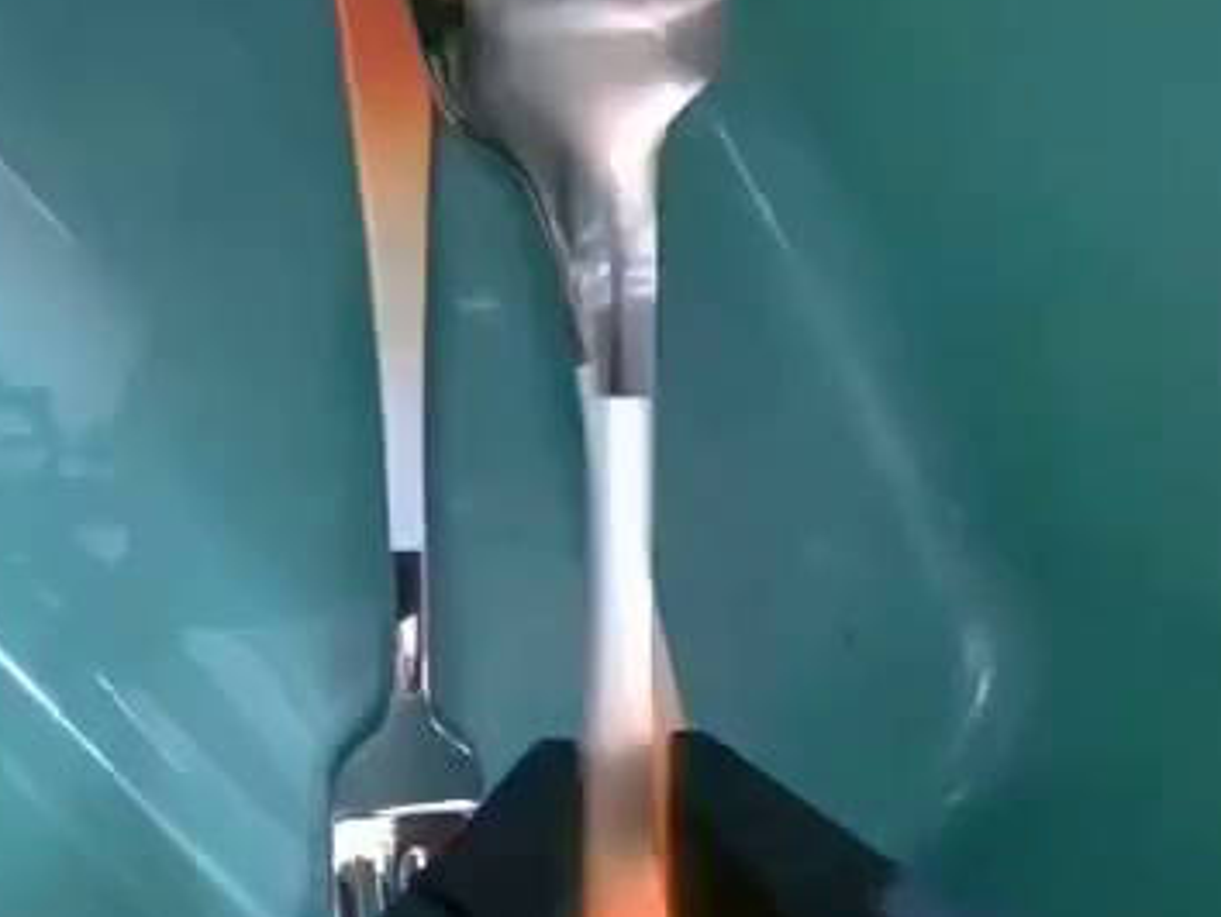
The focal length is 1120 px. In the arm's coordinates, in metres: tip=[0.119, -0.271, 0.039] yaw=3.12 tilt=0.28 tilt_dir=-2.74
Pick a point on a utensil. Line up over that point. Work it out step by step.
Utensil: at (405, 780)
Going straight down, the gripper lands at: (513, 654)
Offset right in the picture ≈ -0.016 m
Offset up in the picture ≈ -0.017 m
Picture right, in the arm's axes = (cos(yaw), sin(yaw)) = (cos(3.12), sin(3.12)) = (-1.000, 0.022)
Picture up, in the arm's axes = (-sin(yaw), cos(yaw)) = (-0.022, -1.000)
Move = offset right × picture right + offset up × picture up = -0.016 × (-1.000, 0.022) + (-0.017) × (-0.022, -1.000) = (0.016, 0.017) m
Goal = tip + move = (0.119, -0.271) + (0.016, 0.017) = (0.135, -0.254) m
Length of the move = √(0.016² + 0.017²) = 0.023 m
Lined up to begin with (within 0.02 m)? 0.023 ≥ 0.02, so no
